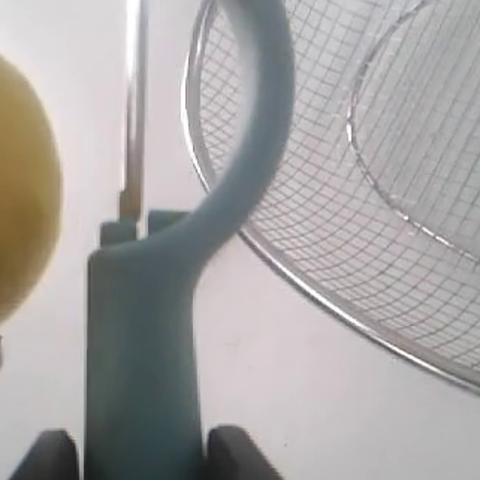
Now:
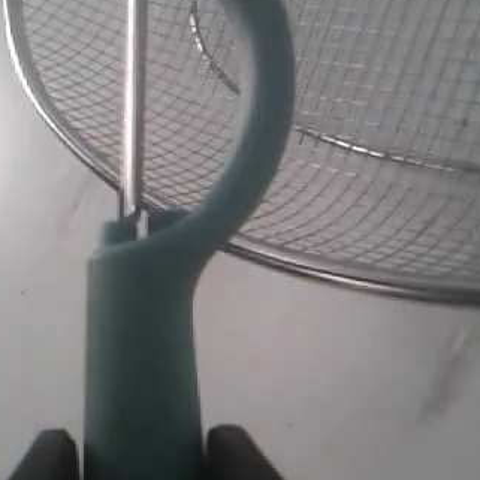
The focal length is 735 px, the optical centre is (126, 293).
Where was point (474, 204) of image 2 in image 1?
out of view
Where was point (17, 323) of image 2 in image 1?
hidden
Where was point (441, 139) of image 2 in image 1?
out of view
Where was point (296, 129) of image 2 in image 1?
[425, 238]
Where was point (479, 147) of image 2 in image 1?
out of view
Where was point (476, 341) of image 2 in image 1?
out of view
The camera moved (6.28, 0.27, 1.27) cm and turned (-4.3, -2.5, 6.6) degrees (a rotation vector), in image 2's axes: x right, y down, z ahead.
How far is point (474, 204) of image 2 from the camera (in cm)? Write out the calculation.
Same point in image 1: out of view, so can't triangulate
Depth by eye ≈ 23.1 cm
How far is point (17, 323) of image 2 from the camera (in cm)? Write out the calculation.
Same point in image 1: hidden, so can't triangulate
Depth by eye ≈ 35.9 cm
